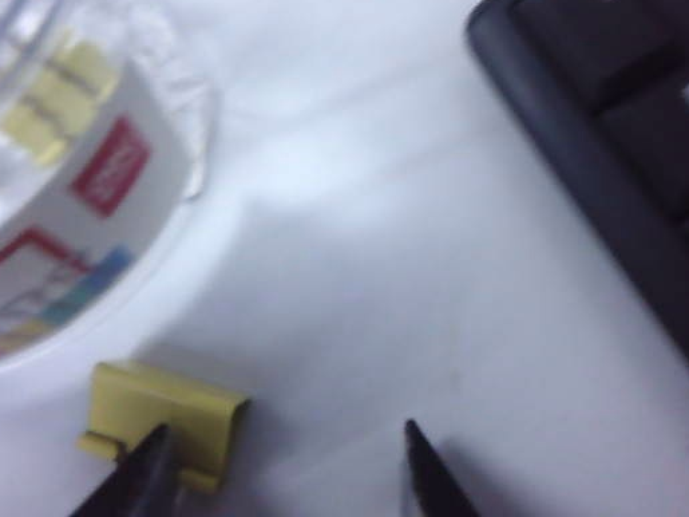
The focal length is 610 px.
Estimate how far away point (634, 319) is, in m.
0.114
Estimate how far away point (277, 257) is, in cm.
12.1
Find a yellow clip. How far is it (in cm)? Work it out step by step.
Position in the image: (138, 397)
Endpoints: (91, 402), (229, 445)
Apparent size = sqrt((229 - 91)**2 + (445 - 402)**2) = 145 px
Physical size ~ 2.6 cm
Distance from the camera = focal length * physical size / apparent size = 610 * 2.6 / 145 = 10.9 cm
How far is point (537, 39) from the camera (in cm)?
11.7
